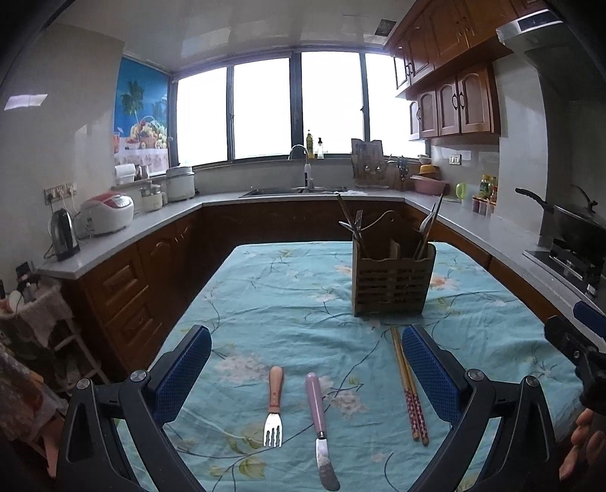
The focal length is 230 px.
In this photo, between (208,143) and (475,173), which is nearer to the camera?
(475,173)

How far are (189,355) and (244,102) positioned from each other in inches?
97.30

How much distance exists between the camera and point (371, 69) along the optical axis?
1.73 metres

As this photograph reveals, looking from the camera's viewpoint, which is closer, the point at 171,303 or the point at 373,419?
the point at 373,419

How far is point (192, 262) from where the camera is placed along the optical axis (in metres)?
1.56

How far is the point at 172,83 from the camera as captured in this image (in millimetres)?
1771

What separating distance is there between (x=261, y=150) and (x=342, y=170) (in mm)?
804

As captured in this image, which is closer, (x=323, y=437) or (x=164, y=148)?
(x=323, y=437)

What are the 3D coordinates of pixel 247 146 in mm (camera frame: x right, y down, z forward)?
(-542, -1109, 2101)

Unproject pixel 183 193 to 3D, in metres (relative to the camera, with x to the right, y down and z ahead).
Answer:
(-1.089, -0.608, 1.928)

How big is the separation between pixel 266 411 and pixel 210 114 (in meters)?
2.55

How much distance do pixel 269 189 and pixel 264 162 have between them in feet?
0.92

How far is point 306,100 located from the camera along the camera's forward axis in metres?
1.91

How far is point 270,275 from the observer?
62.6cm

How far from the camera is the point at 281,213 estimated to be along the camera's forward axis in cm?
167.3

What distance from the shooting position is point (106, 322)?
2.381 feet

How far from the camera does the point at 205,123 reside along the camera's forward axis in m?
2.00

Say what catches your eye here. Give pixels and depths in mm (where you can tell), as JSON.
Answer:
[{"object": "pink-handled knife", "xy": [320, 424], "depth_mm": 232}, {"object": "blue floral tablecloth", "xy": [288, 303], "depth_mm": 507}, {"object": "wooden utensil holder", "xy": [393, 280], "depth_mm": 426}, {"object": "kettle", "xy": [63, 235]}, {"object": "sink", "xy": [295, 191]}, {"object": "wooden handle", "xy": [274, 409], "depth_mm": 258}]
